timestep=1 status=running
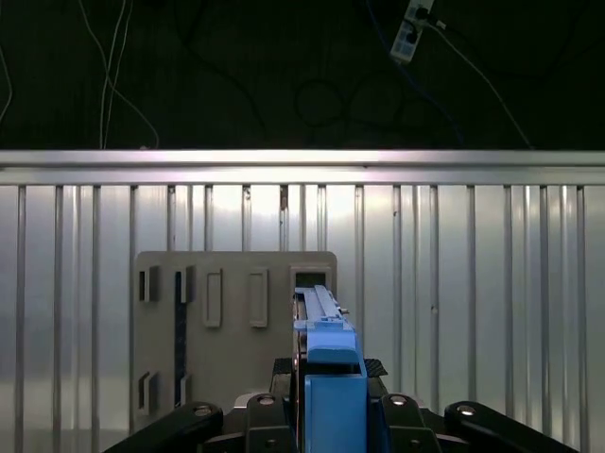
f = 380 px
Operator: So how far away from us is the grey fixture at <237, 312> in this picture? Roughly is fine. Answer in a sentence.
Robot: The grey fixture at <237, 312> is at a depth of 38 cm.
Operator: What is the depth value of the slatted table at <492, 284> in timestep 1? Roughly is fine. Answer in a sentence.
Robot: The slatted table at <492, 284> in timestep 1 has a depth from the camera of 40 cm.
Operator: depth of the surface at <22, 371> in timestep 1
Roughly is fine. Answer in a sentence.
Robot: The surface at <22, 371> in timestep 1 is at a depth of 39 cm.
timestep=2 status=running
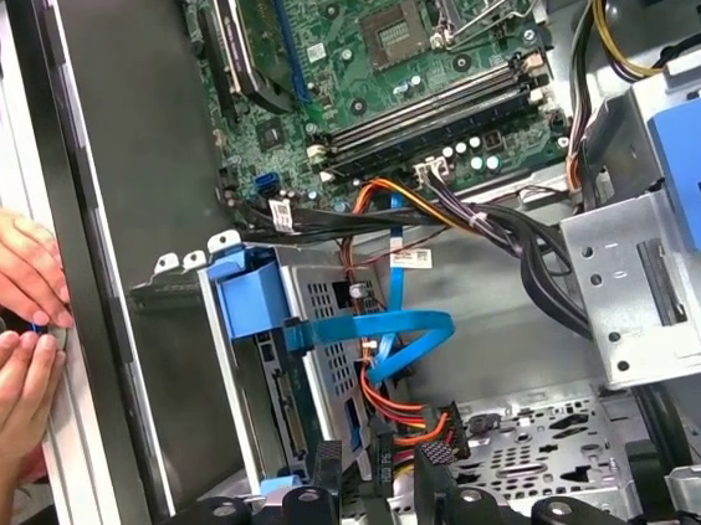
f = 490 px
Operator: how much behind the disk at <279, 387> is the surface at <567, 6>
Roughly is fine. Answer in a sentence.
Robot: Taking the disk at <279, 387> as the reference, the surface at <567, 6> is farther away by 10 cm.
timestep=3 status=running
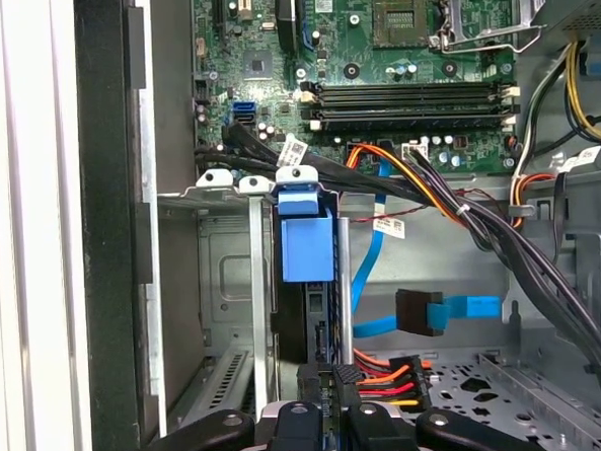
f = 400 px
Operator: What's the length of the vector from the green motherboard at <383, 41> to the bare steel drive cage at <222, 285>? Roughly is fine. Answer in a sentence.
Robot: The estimated distance from the bare steel drive cage at <222, 285> to the green motherboard at <383, 41> is 23 cm.
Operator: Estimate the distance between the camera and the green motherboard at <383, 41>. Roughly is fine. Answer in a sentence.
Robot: Seen from the camera, the green motherboard at <383, 41> lies at a depth of 31 cm.
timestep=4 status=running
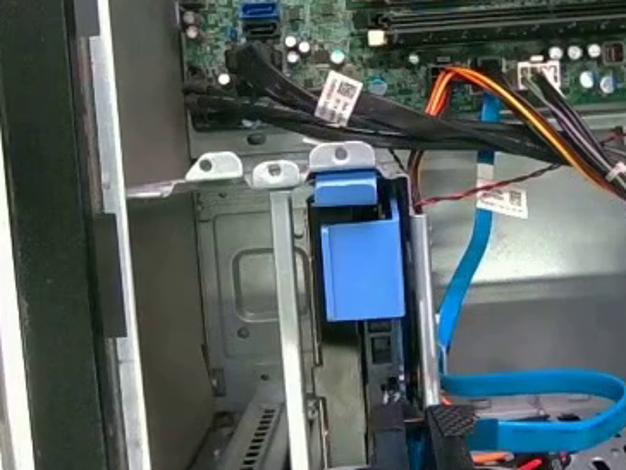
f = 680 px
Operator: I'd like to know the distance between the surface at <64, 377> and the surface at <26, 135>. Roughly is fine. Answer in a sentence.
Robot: Measured point to point, the surface at <64, 377> and the surface at <26, 135> are 6 cm apart.
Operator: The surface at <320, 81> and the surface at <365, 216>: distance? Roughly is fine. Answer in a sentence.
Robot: The real-world distance between the surface at <320, 81> and the surface at <365, 216> is approximately 14 cm.
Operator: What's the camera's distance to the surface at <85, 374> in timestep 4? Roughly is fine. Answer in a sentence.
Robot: The distance from the camera to the surface at <85, 374> in timestep 4 comes out to 18 cm.
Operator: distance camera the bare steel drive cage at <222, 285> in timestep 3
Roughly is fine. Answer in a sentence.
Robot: The distance between the lens and the bare steel drive cage at <222, 285> in timestep 3 is 32 cm.
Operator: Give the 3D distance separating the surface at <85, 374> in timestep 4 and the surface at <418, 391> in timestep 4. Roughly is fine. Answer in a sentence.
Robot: The segment joining the surface at <85, 374> in timestep 4 and the surface at <418, 391> in timestep 4 has a length of 9 cm.
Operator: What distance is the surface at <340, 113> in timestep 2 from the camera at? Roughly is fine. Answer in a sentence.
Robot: The estimated depth of the surface at <340, 113> in timestep 2 from the camera is 36 cm.
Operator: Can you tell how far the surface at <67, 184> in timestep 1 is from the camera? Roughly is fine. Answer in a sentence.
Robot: The image puts the surface at <67, 184> in timestep 1 at a depth of 40 cm.
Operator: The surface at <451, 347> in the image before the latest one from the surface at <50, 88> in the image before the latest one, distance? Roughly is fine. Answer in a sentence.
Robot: The real-world distance between the surface at <451, 347> in the image before the latest one and the surface at <50, 88> in the image before the latest one is approximately 39 cm.
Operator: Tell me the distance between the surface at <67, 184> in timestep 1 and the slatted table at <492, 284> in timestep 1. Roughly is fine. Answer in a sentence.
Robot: The real-world distance between the surface at <67, 184> in timestep 1 and the slatted table at <492, 284> in timestep 1 is approximately 47 cm.
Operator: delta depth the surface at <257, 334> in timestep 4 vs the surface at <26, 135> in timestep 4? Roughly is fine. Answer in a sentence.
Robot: How much farther the surface at <257, 334> in timestep 4 is than the surface at <26, 135> in timestep 4 from the camera: 18 cm.
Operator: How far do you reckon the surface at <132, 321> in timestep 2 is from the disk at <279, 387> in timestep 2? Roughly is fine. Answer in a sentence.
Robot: The disk at <279, 387> in timestep 2 lies at a distance from the surface at <132, 321> in timestep 2 of about 8 cm.
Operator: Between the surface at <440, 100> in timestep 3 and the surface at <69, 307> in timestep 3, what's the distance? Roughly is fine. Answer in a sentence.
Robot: The distance from the surface at <440, 100> in timestep 3 to the surface at <69, 307> in timestep 3 is 34 cm.
